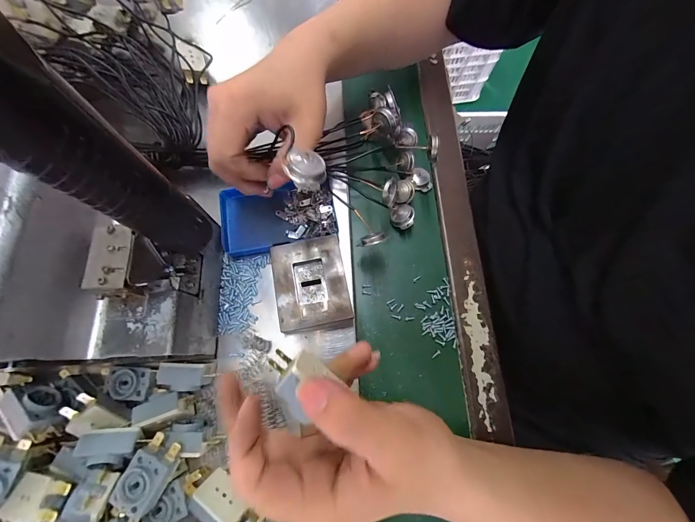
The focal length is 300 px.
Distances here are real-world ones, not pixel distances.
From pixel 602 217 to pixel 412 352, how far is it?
0.19m

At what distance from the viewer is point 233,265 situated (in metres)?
0.30

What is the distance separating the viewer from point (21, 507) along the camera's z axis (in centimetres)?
20.5

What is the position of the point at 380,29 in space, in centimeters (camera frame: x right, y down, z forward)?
(3.3, -23.2, 30.4)

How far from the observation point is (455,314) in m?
0.31

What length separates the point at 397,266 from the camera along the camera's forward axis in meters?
0.33

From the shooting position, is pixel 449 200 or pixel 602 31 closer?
pixel 602 31

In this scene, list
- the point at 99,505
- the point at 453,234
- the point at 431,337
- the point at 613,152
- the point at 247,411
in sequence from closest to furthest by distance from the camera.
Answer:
the point at 247,411
the point at 99,505
the point at 613,152
the point at 431,337
the point at 453,234

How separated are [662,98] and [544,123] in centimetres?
8.5

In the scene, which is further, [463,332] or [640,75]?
[463,332]

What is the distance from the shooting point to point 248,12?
0.44m

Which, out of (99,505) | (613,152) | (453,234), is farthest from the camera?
(453,234)

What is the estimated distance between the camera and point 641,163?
8.29 inches

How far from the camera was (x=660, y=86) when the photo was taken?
0.20m

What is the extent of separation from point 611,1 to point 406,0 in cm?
18.1

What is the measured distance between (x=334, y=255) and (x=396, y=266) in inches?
3.29

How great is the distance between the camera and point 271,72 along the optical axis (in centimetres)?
21.8

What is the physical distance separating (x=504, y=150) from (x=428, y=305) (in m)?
0.18

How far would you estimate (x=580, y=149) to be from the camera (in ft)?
0.82

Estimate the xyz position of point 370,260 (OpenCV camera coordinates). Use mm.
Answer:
(25, -1, 332)

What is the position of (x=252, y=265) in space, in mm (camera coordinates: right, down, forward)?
(-95, 4, 301)

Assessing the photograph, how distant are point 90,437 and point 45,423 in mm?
40
